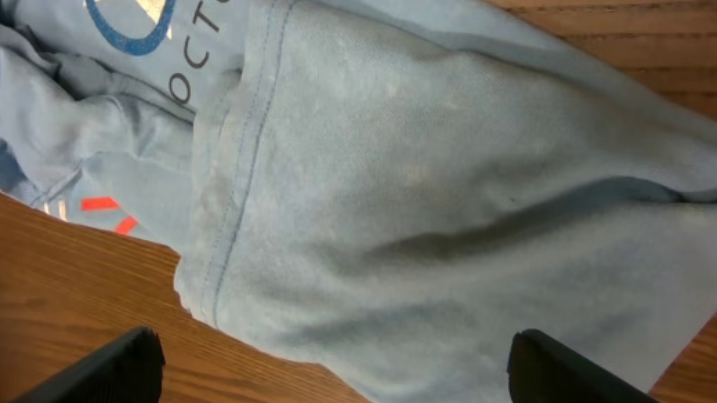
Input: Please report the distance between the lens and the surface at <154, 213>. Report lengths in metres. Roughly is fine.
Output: 0.23 metres
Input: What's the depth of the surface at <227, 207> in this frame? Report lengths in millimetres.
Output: 207 millimetres
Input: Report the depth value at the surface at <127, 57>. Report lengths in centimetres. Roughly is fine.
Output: 22 centimetres
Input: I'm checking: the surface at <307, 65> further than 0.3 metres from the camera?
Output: no
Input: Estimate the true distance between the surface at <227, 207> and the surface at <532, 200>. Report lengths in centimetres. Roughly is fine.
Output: 13 centimetres
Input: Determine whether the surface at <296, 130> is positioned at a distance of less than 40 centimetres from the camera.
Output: yes
